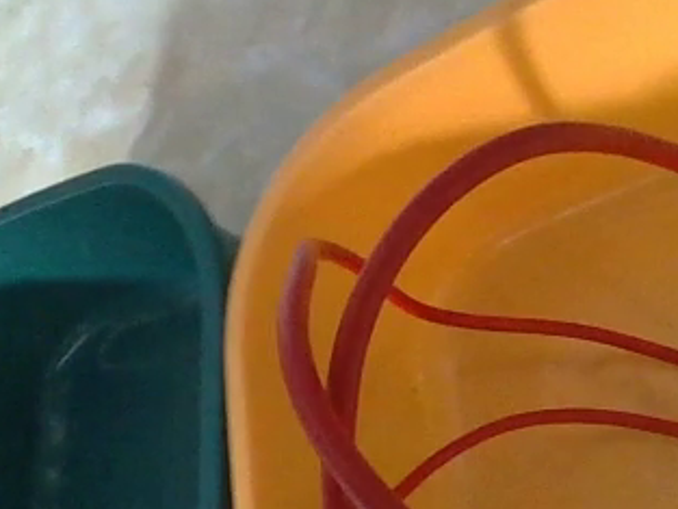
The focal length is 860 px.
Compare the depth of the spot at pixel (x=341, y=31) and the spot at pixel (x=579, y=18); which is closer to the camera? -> the spot at pixel (x=579, y=18)
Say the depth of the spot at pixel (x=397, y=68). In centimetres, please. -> approx. 17.6 cm
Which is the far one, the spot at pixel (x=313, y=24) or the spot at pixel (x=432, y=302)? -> the spot at pixel (x=313, y=24)
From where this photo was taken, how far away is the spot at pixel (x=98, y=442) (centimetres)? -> approx. 29.6 cm
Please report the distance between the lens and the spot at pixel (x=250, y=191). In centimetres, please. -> approx. 28.7 cm
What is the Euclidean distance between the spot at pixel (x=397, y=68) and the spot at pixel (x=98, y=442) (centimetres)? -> approx. 18.6 cm
